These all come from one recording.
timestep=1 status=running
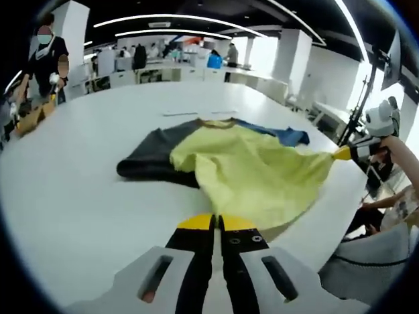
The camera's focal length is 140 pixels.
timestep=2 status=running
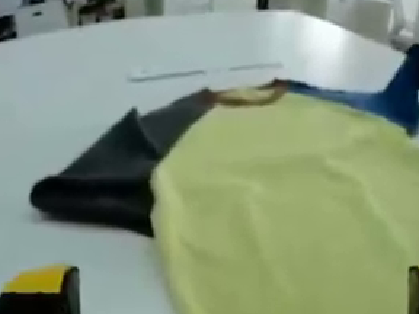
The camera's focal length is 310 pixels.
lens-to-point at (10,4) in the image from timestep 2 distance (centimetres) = 173.4
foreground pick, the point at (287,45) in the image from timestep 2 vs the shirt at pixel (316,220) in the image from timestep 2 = shirt at pixel (316,220) in the image from timestep 2
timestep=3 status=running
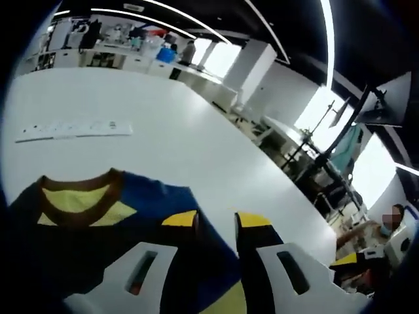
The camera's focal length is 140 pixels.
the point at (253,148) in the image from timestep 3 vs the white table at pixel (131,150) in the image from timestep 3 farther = point at (253,148) in the image from timestep 3
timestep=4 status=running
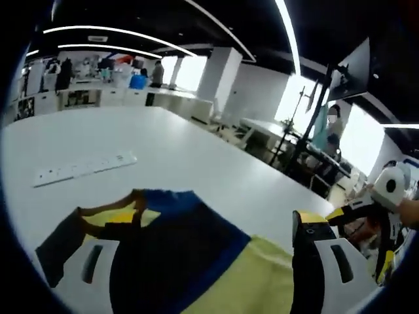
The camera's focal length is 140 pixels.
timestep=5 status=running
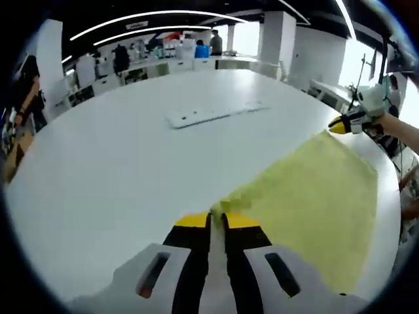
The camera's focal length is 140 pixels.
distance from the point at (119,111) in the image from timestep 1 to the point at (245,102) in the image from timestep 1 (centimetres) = 60.6
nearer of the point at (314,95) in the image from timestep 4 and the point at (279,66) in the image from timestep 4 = point at (314,95) in the image from timestep 4
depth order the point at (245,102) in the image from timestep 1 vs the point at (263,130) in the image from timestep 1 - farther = point at (245,102) in the image from timestep 1
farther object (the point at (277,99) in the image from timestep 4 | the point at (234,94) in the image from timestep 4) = point at (234,94) in the image from timestep 4
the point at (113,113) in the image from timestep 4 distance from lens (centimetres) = 52.5
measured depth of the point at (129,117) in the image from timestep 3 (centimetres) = 26.4
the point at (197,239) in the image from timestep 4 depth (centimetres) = 17.5
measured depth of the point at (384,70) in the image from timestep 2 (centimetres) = 57.1
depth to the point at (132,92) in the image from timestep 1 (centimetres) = 66.9
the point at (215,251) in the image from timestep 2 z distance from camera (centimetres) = 22.3
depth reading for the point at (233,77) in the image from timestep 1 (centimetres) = 315.5
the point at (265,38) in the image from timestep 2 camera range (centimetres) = 72.8
